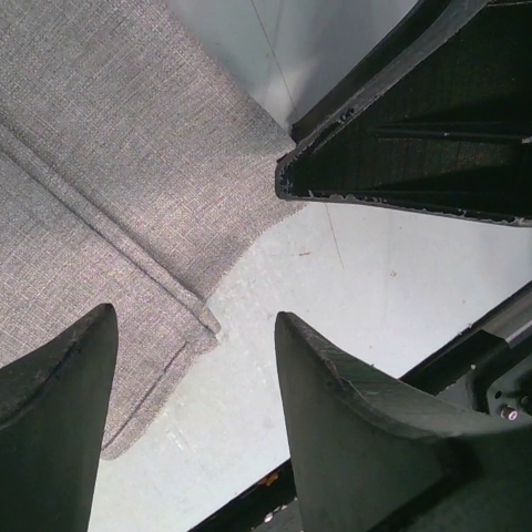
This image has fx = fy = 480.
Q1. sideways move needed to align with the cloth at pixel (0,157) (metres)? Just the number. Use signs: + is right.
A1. -0.068

